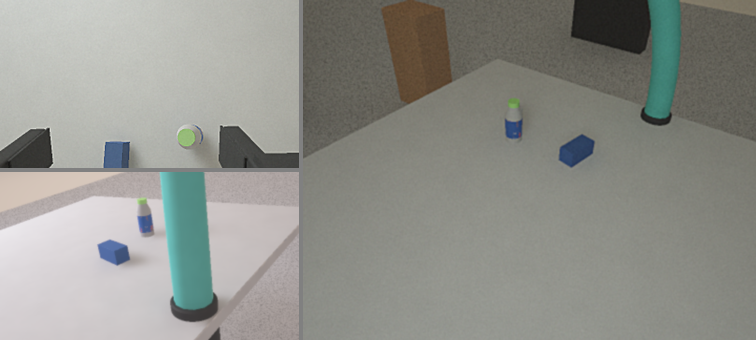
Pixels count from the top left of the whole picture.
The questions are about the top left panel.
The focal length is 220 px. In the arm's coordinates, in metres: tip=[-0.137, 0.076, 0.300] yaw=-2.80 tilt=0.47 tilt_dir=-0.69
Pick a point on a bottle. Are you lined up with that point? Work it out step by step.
Bottle: at (189, 136)
Spot straight below the gripper: (188, 134)
Offset right in the picture ≈ 0.000 m
Offset up in the picture ≈ -0.004 m
Picture right, in the arm's axes = (cos(yaw), sin(yaw)) = (cos(-2.80), sin(-2.80)) = (-0.942, -0.335)
Picture up, in the arm's axes = (-sin(yaw), cos(yaw)) = (0.335, -0.942)
Move = offset right * picture right + offset up * picture up = 0.000 * (-0.942, -0.335) + (-0.004) * (0.335, -0.942) = (-0.001, 0.004) m
Target = tip + move = (-0.137, 0.076) + (-0.001, 0.004) = (-0.138, 0.080) m
Distance to move = sqrt((-0.001)^2 + 0.004^2) = 0.004 m
Lined up (within 0.02 m)? 0.004 < 0.02, so yes
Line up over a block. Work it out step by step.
Block: at (115, 162)
Spot straight below the gripper: (188, 134)
Offset right in the picture ≈ -0.170 m
Offset up in the picture ≈ -0.058 m
Picture right, in the arm's axes = (cos(yaw), sin(yaw)) = (cos(-2.80), sin(-2.80)) = (-0.942, -0.335)
Picture up, in the arm's axes = (-sin(yaw), cos(yaw)) = (0.335, -0.942)
Move = offset right * picture right + offset up * picture up = -0.170 * (-0.942, -0.335) + (-0.058) * (0.335, -0.942) = (0.141, 0.112) m
Target = tip + move = (-0.137, 0.076) + (0.141, 0.112) = (0.004, 0.188) m
Distance to move = sqrt(0.141^2 + 0.112^2) = 0.180 m
Lined up already (within 0.02 m)? 0.180 >= 0.02, so no
